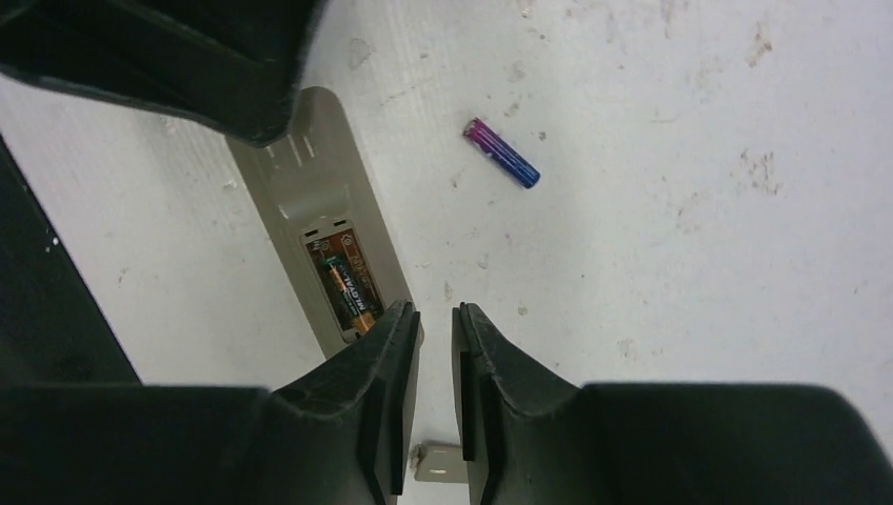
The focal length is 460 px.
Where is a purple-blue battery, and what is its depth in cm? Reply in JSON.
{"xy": [478, 134], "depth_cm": 21.1}
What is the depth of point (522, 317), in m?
0.255
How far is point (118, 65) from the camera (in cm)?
9.4
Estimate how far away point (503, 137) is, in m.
0.223
